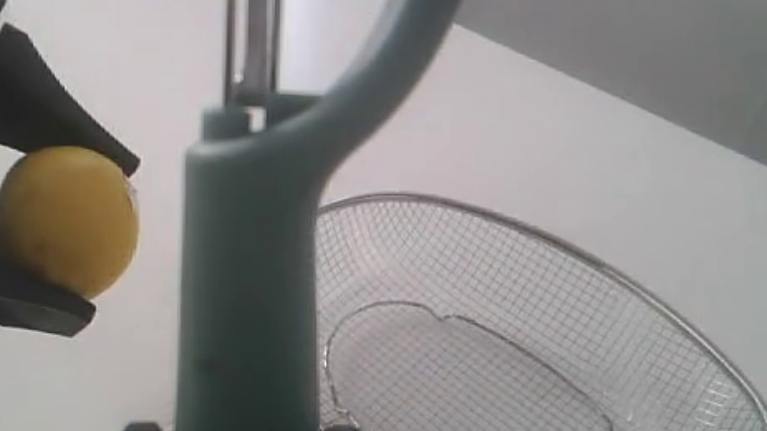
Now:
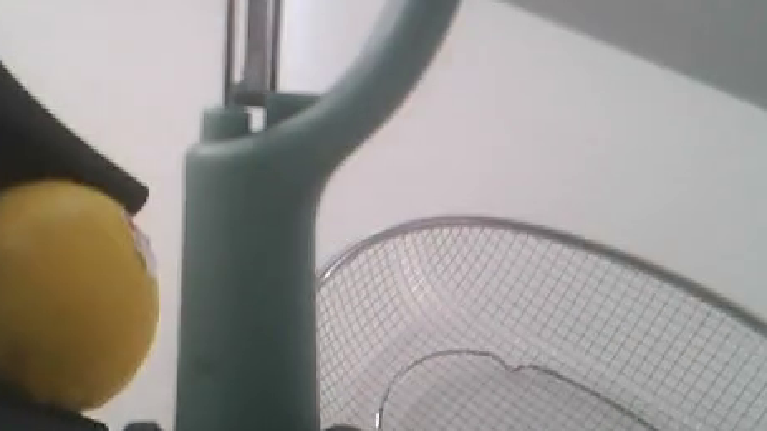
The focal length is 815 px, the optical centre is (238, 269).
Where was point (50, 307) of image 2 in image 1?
[67, 220]
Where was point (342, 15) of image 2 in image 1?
[326, 20]
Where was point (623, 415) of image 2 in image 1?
[525, 354]
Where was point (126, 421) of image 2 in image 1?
[124, 350]
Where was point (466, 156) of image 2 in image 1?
[422, 145]
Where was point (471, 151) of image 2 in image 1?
[427, 141]
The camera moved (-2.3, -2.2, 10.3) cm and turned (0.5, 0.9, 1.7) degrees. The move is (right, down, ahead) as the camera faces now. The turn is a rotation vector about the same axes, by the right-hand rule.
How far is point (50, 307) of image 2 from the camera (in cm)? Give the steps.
Match in image 1: (67, 220)
Lens distortion: small
Without the rotation = (67, 220) rotated by (-0.5, -0.9, -1.7) degrees = (52, 232)
Shift in y = 232 - 307 = -75 px
Pixels from centre = 232 - 269 = -37 px
Depth = (focal length · move down - pixels from centre · move ahead) / shift = (815 · (-2.2) - (-37) · 10.3) / (-75) = (-1793 - (-381.1)) / (-75) = -1411.9 / (-75) = 18.8 cm
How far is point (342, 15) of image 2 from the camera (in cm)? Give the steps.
Match in image 1: (326, 20)
Lens distortion: small
Without the rotation = (326, 20) rotated by (-0.5, -0.9, -1.7) degrees = (306, 26)
Shift in x = 306 - 342 = -36 px
Pixels from centre = 306 - 238 = 68 px
Depth = (focal length · move right - pixels from centre · move ahead) / shift = (815 · (-2.3) - 68 · 10.3) / (-36) = (-1874.5 - 700.4) / (-36) = -2574.9 / (-36) = 71.5 cm
